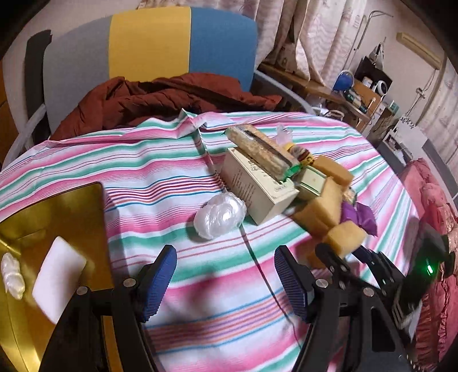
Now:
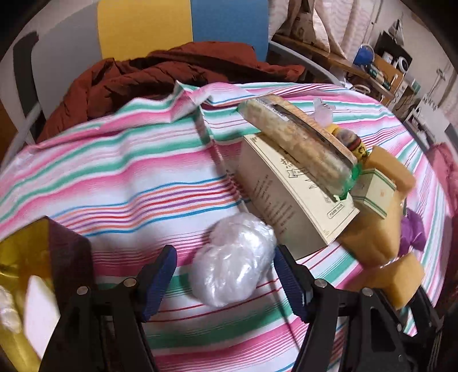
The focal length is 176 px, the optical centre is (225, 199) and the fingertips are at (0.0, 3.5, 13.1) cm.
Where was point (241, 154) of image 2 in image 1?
[225, 160]
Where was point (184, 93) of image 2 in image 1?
[187, 119]
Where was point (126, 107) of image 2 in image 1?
[143, 123]
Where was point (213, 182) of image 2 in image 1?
[206, 177]
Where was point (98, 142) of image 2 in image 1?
[120, 146]
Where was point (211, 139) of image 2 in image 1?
[205, 151]
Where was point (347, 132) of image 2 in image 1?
[298, 147]
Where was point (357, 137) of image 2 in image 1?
[306, 151]
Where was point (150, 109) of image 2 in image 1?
[161, 127]
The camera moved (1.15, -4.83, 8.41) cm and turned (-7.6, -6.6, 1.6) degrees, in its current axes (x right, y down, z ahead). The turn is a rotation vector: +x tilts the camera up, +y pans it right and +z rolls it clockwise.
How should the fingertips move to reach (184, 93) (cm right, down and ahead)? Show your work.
Match in image 1: (187, 119)
Lens distortion: too large to triangulate
Estimated depth ≈ 18.6 cm
Right of the camera ≈ -5.0 cm
Down from the camera ≈ -13.2 cm
From the fingertips = (right, down, depth) − fingertips = (-5.0, -13.2, 18.6) − (0.0, 3.5, 13.1) = (-5.0, -16.7, 5.5) cm
Between the fingers? no
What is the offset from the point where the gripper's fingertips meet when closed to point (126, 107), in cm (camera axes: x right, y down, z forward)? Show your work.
Match in image 1: (143, 123)
Lens distortion: too large to triangulate
Estimated depth ≈ 18.1 cm
Right of the camera ≈ -13.0 cm
Down from the camera ≈ -12.1 cm
From the fingertips = (right, down, depth) − fingertips = (-13.0, -12.1, 18.1) − (0.0, 3.5, 13.1) = (-13.0, -15.6, 5.0) cm
Between the fingers? no
